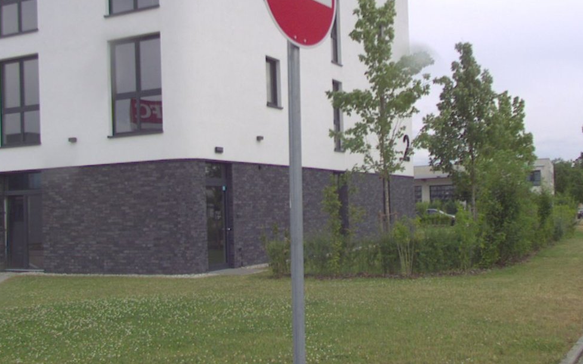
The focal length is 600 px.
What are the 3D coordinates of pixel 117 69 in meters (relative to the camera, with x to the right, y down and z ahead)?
(-4.80, -3.02, 16.27)

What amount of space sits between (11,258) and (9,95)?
15.6 ft

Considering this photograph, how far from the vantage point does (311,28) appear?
2.84 meters

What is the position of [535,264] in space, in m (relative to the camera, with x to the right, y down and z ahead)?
(5.77, 1.89, 14.34)

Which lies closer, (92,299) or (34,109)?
(92,299)

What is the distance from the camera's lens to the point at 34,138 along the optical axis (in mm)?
17024

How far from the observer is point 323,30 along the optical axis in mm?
2915

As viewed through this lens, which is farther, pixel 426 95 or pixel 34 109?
pixel 34 109

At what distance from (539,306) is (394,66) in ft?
21.6

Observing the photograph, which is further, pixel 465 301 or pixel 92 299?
pixel 92 299

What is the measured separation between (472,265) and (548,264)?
1.99 metres

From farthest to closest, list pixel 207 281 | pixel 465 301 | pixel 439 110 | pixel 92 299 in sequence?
pixel 439 110 → pixel 207 281 → pixel 92 299 → pixel 465 301

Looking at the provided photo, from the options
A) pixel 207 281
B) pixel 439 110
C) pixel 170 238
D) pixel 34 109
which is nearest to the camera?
pixel 207 281

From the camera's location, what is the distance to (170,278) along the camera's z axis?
14.6 metres

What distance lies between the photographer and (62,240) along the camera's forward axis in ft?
53.2

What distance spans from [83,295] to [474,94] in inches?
547

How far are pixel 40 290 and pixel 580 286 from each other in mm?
10597

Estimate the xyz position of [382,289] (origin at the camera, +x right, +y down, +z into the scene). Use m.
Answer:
(1.56, 1.80, 10.27)

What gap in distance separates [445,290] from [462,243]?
10.8 feet

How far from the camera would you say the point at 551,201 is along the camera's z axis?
20.6 metres

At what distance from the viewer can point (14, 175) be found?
56.1 feet

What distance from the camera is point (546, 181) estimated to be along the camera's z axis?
68.1 feet

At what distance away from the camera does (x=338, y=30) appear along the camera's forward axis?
9.38 feet
